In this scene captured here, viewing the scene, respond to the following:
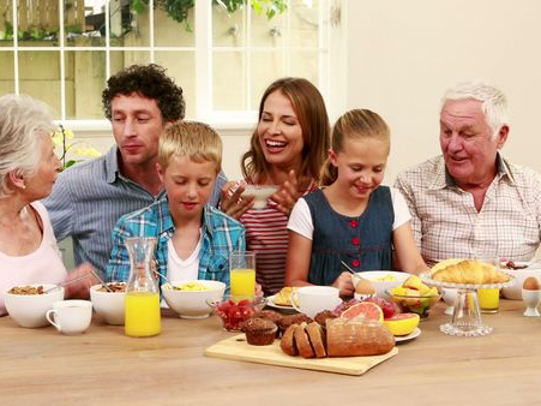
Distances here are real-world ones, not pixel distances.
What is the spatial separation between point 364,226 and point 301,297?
1.84 feet

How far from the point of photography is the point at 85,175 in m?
2.92

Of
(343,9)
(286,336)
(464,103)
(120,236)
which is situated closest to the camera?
(286,336)

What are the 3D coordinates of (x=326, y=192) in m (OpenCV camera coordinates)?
(0.16, -0.03, 2.73)

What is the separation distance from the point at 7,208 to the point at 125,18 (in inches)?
99.3

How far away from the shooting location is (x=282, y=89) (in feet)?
9.69

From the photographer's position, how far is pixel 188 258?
2.48 m

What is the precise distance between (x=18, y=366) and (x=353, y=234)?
1.15m

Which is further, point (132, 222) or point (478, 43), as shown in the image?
point (478, 43)

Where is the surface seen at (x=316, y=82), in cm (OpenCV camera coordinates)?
(24, -64, 499)

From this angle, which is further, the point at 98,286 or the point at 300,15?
the point at 300,15

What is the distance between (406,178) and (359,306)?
3.85 ft

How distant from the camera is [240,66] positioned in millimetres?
4916

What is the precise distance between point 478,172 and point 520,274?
2.19 ft

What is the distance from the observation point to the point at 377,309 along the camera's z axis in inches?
78.5

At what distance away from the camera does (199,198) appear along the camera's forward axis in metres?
2.42

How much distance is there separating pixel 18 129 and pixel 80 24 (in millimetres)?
2461

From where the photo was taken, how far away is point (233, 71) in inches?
193

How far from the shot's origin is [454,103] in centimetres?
296

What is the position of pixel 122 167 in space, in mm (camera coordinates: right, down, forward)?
(-456, -109, 2905)

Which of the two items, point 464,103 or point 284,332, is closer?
point 284,332

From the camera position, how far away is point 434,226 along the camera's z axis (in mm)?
3037

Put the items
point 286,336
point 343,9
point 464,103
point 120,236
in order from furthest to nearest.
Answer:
1. point 343,9
2. point 464,103
3. point 120,236
4. point 286,336
